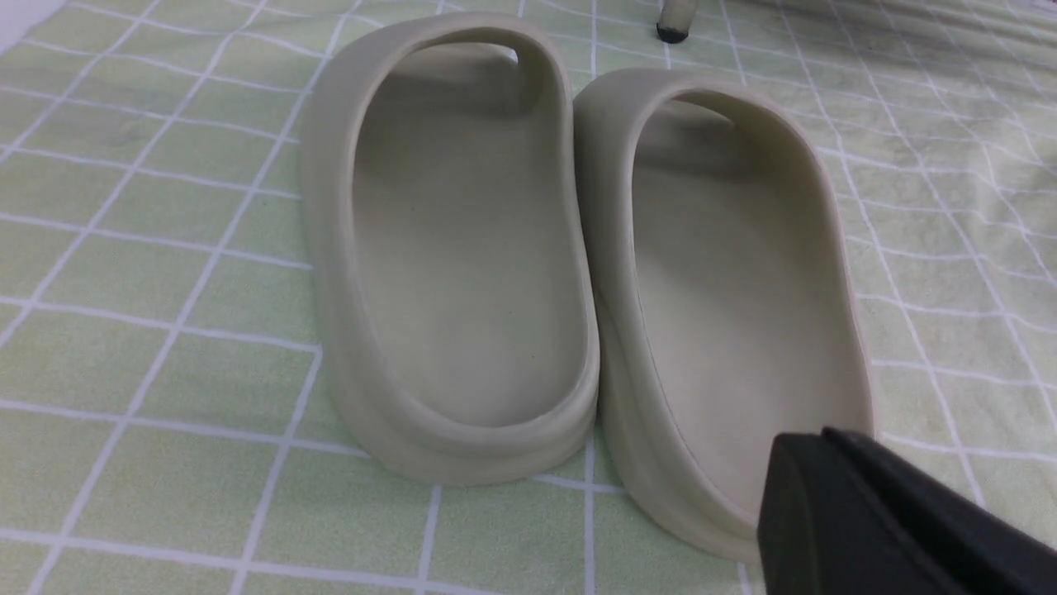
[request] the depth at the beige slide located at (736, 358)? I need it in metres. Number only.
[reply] 0.268
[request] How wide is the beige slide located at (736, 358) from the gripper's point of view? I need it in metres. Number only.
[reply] 0.093
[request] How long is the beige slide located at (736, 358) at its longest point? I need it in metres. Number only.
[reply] 0.168
